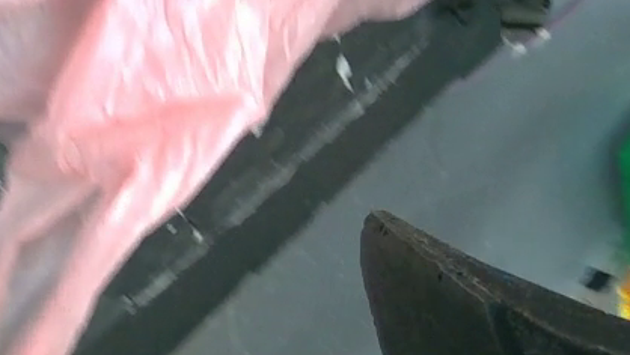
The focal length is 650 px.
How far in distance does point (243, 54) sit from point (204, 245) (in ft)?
0.825

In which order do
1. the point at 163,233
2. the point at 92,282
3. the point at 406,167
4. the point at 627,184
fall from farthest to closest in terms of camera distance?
the point at 627,184 > the point at 406,167 > the point at 163,233 > the point at 92,282

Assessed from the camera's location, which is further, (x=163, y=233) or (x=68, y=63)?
(x=163, y=233)

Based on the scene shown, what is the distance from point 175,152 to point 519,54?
0.521 m

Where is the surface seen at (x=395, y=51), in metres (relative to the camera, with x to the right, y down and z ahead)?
(0.061, -0.100, 0.535)

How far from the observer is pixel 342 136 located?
1.693 ft

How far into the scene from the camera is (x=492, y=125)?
0.656 m

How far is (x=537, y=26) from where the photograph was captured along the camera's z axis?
0.656m

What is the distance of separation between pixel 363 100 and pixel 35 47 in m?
0.343

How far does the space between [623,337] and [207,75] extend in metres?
0.153

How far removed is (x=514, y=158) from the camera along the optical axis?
70.0 cm

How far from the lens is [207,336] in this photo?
1.543 ft

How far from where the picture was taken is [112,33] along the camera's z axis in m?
0.197

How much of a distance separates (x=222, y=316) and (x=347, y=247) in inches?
5.06

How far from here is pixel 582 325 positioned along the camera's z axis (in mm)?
90

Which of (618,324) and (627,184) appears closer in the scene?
(618,324)

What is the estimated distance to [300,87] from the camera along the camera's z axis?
477 mm

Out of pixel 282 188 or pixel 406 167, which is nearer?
pixel 282 188

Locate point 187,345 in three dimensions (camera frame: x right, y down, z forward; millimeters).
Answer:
(-91, 119, 460)

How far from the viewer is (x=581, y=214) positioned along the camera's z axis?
83.6 cm

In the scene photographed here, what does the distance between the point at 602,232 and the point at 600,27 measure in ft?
0.877

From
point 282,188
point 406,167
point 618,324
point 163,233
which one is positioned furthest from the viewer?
point 406,167

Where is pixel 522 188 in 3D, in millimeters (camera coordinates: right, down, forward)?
(205, 10, 726)
